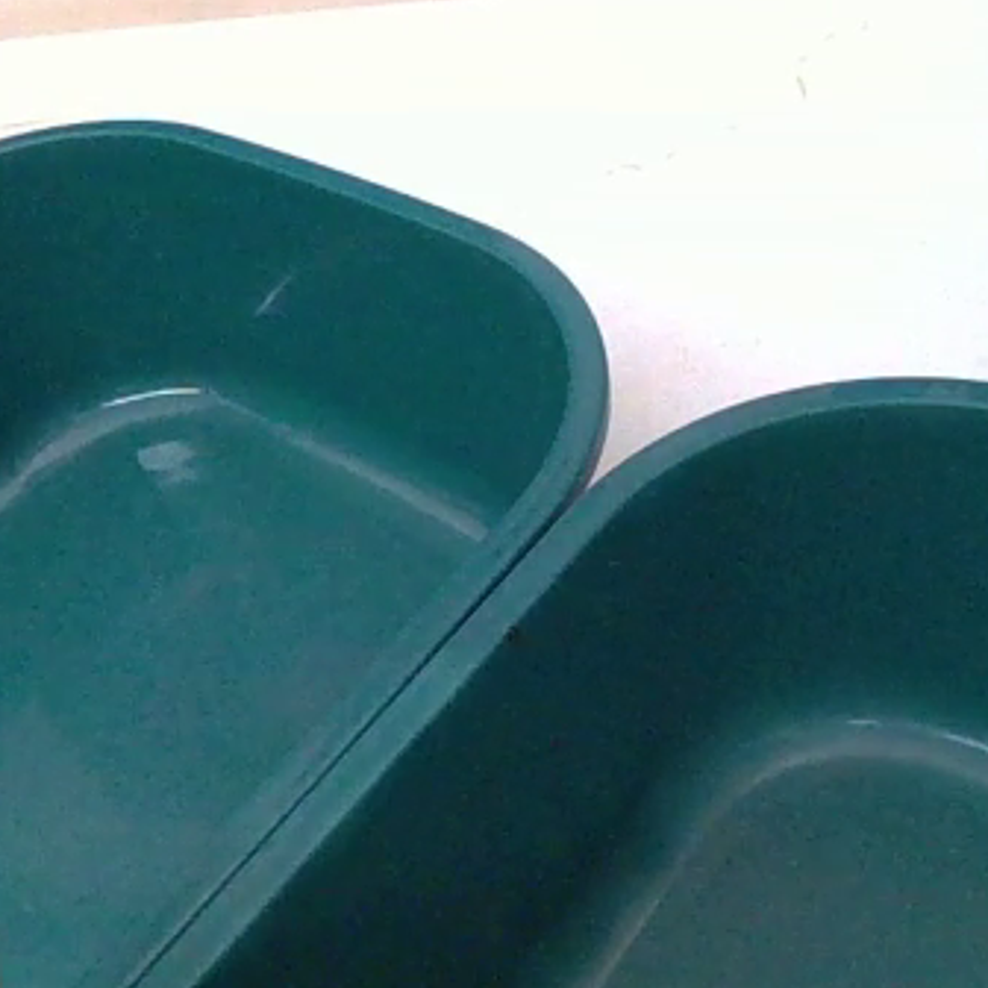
Before grasping the dark teal plastic tray near <710, 918>, should you move the gripper right? (Y/N)
Y
How far does the hand need to go straight ahead to be even with the dark teal plastic tray near <710, 918> in inches?
2.4
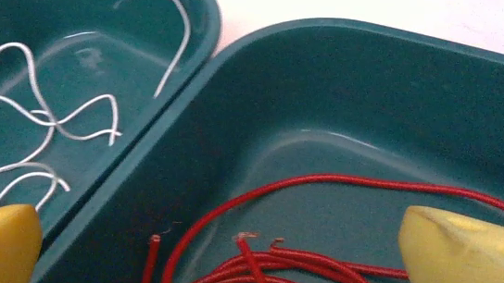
Before grasping the dark teal plastic tray near <308, 95>, should you move the gripper right? (Y/N)
Y
How far does the hand need to go straight ahead to be even with the dark teal plastic tray near <308, 95> in inches?
3.4
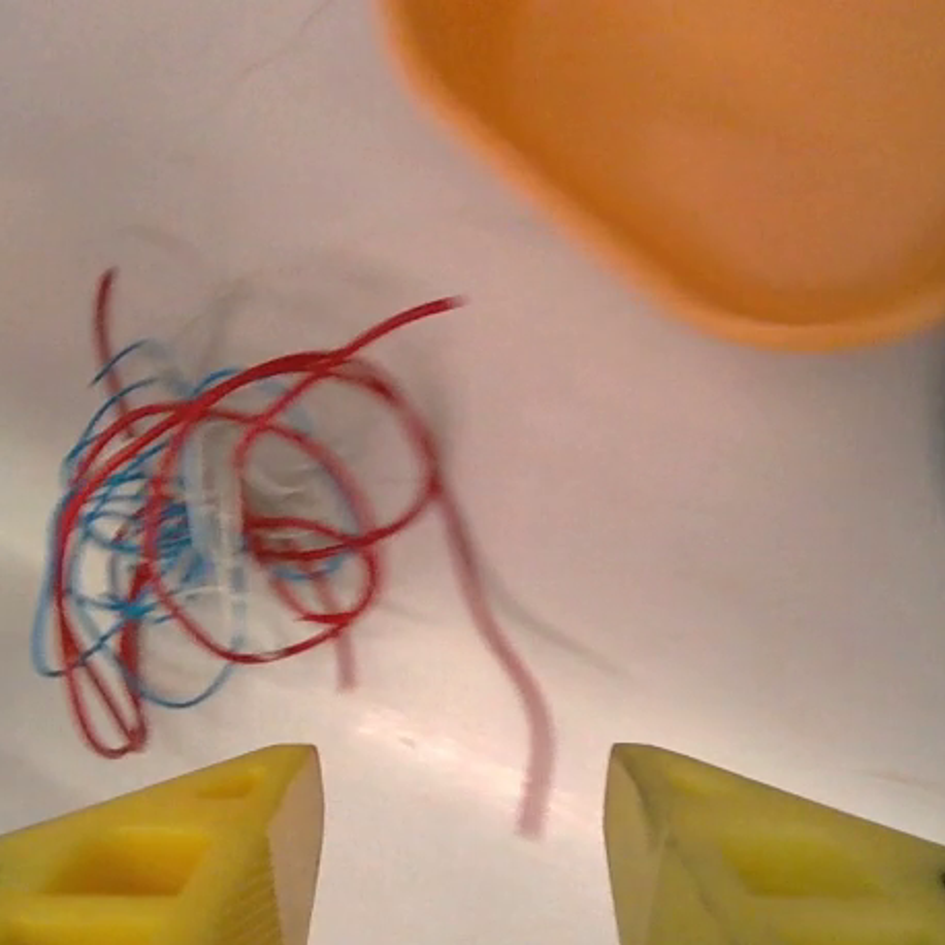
Before grasping the orange tray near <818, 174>, should you move the gripper right? (Y/N)
Y
How far does the hand need to go straight ahead to be even with the orange tray in inches?
6.1
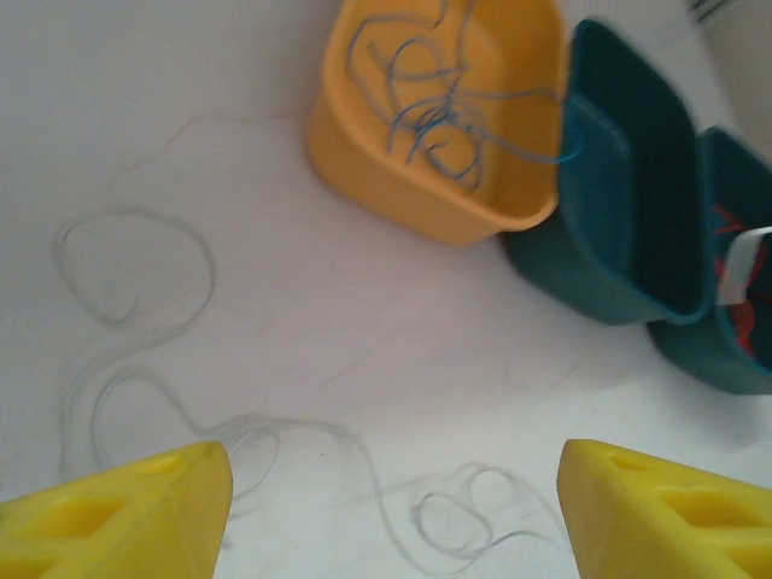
Before grasping the dark teal plastic tray near <618, 253>, should you move the gripper right? (Y/N)
Y
How far does the hand need to go straight ahead to be even with the orange tray near <515, 47> in inches?
14.9
